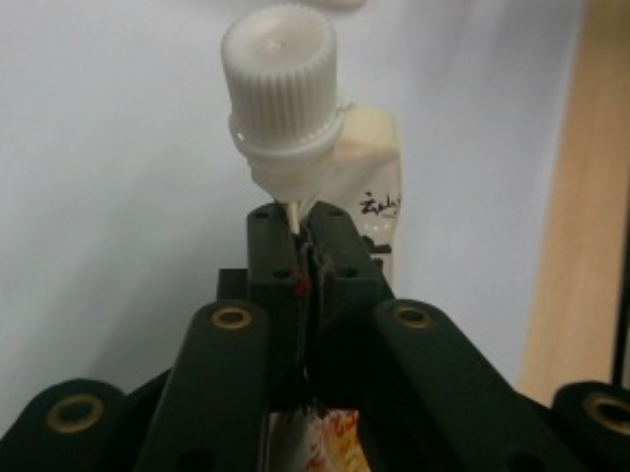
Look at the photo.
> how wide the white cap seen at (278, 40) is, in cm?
1.7cm.
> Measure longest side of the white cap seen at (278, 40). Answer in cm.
3.5cm.
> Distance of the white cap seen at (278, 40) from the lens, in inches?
2.9in.
